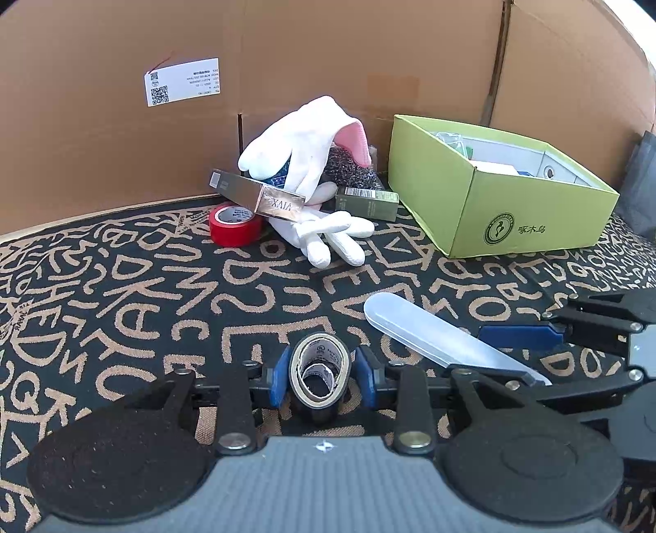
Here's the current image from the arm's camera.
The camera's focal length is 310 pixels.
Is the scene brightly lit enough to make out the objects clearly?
Yes, the scene is evenly lit and the objects are clear to see.
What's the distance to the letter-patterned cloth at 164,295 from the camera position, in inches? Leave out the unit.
7.6
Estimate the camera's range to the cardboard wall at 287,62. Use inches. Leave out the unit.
9.4
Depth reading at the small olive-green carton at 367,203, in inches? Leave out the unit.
11.2
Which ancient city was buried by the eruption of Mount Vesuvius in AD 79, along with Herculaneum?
Pompeii
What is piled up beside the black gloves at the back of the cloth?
The gloves are white rather than black, and small cartons and a roll of tape lie beside them.
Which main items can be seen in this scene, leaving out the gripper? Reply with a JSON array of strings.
["white gloves", "red tape roll", "green open box", "small cartons", "translucent plastic case", "black tape roll", "letter-patterned cloth", "cardboard wall"]
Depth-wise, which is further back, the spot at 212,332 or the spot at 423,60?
spot at 423,60
